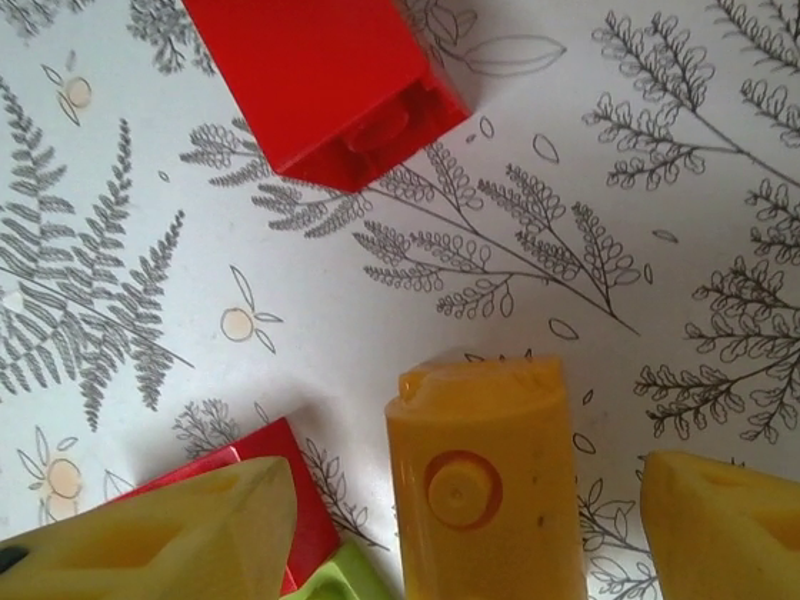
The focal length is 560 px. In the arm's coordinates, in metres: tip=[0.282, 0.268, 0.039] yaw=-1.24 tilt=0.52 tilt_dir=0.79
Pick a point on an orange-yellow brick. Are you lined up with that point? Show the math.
Orange-yellow brick: at (486, 499)
Spot straight below the gripper: (468, 480)
Offset right in the image: about 0.004 m
Offset up in the image: about -0.001 m
Image right, in the arm's axes = (cos(yaw), sin(yaw)) = (cos(-1.24), sin(-1.24)) = (0.325, -0.946)
Image up, in the arm's axes = (-sin(yaw), cos(yaw)) = (0.946, 0.325)
Move = offset right * image right + offset up * image up = 0.004 * (0.325, -0.946) + (-0.001) * (0.946, 0.325) = (0.000, -0.004) m
Target = tip + move = (0.282, 0.268) + (0.000, -0.004) = (0.282, 0.264) m
Length of the move = sqrt(0.000^2 + (-0.004)^2) = 0.004 m
Lined up (within 0.02 m)? 0.004 < 0.02, so yes
